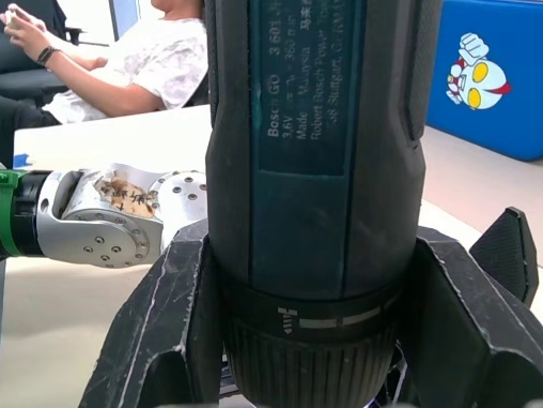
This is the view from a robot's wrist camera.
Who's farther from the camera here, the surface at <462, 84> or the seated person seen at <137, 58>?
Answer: The seated person seen at <137, 58>.
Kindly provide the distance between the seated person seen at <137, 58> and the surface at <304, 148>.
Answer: Roughly 132.9 centimetres.
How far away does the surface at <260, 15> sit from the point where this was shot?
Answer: Roughly 5.6 centimetres.
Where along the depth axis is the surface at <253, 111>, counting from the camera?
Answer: Roughly 6.0 centimetres.
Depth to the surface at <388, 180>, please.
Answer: Roughly 6.2 centimetres.
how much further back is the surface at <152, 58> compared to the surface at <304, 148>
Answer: Roughly 116.2 centimetres.
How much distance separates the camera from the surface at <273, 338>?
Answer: Roughly 7.4 centimetres.
